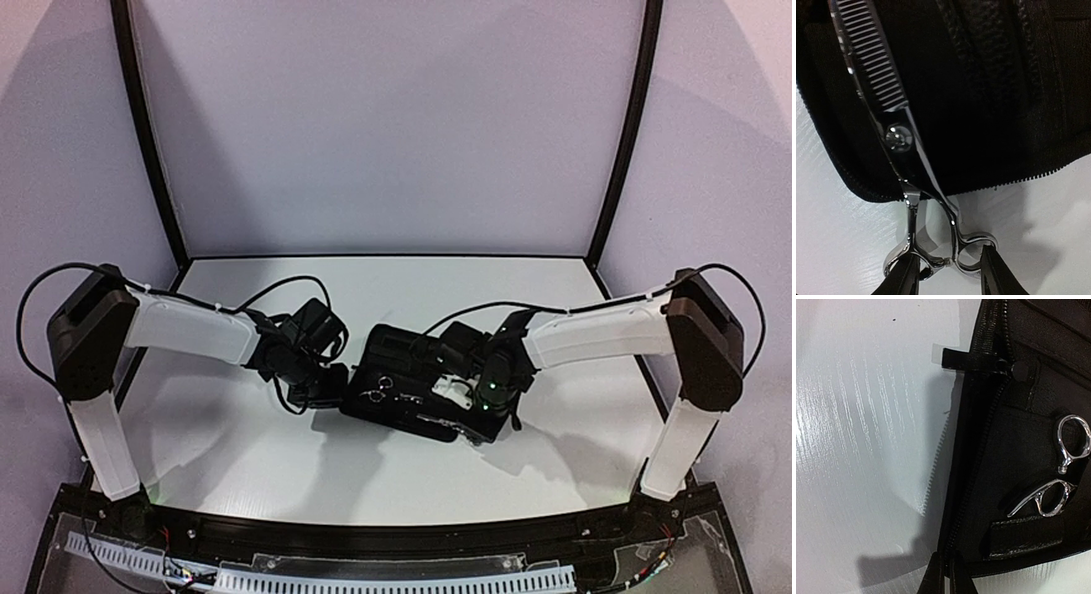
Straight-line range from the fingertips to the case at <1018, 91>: 79 millimetres.
